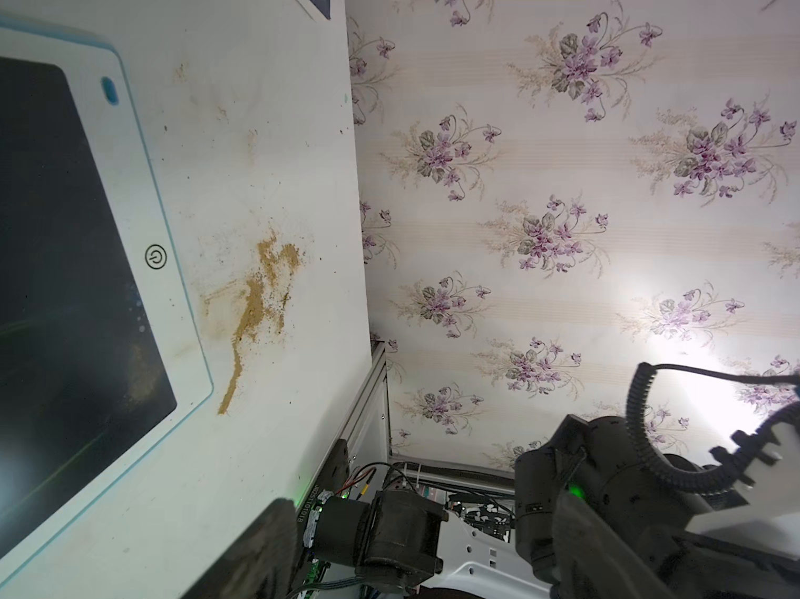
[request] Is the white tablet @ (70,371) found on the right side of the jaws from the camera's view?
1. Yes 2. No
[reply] 2
